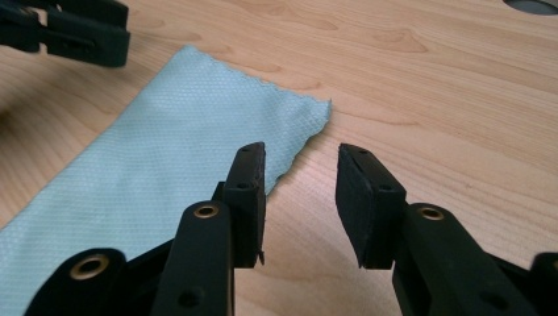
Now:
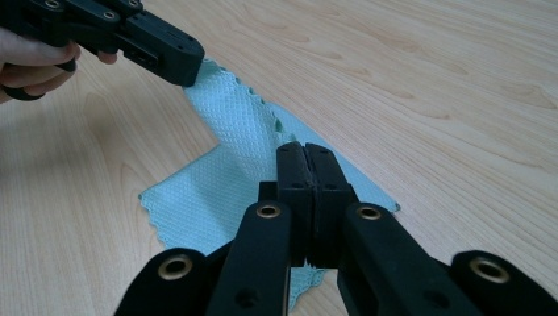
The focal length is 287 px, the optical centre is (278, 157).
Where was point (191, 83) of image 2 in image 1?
moved
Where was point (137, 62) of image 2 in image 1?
moved
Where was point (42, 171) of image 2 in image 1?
out of view
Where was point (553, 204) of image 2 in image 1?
[430, 166]
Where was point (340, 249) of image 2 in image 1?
on the gripper
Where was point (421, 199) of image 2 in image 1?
[294, 196]
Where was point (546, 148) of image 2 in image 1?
[420, 99]
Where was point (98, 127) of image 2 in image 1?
out of view
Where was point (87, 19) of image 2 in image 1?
moved
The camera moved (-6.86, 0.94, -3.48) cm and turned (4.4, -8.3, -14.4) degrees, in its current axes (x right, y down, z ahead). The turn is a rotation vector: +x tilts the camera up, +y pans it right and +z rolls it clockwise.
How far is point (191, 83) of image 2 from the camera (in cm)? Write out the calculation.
Same point in image 1: it moved, so can't triangulate
Depth ≈ 16.6 cm
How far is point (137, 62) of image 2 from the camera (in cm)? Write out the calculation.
Same point in image 1: it moved, so can't triangulate
Depth ≈ 15.6 cm
